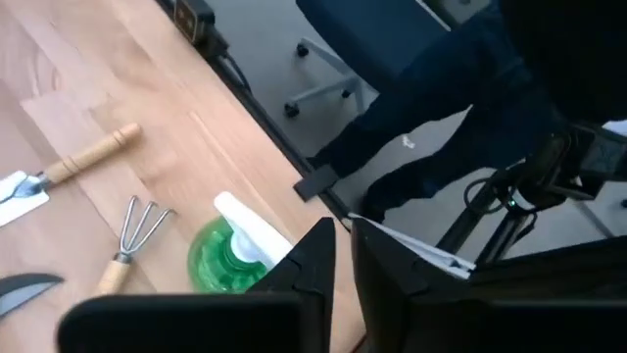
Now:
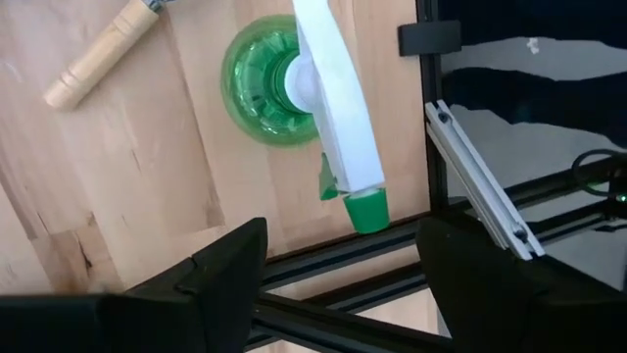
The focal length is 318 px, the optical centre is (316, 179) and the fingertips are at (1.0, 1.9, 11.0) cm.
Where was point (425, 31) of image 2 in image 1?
[311, 180]
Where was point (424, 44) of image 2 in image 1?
[316, 187]
